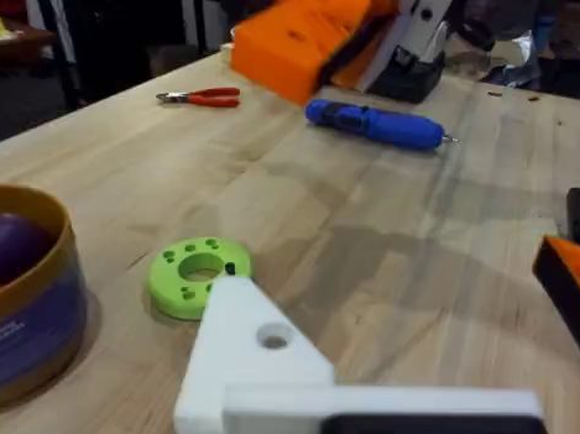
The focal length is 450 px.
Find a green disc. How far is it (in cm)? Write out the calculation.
Pixel: (203, 259)
Edges: (156, 306), (230, 241)
Size in pixels = √((230 − 156)² + (306 − 241)²) = 98 px
Real size ≈ 8.6 cm
Distance from the camera = focal length × real size / size in pixels = 450 × 8.6 / 98 = 39.5 cm
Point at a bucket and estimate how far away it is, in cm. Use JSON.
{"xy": [10, 335], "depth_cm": 26.5}
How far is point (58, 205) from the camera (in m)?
0.317
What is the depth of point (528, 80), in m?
1.026
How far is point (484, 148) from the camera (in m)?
0.651
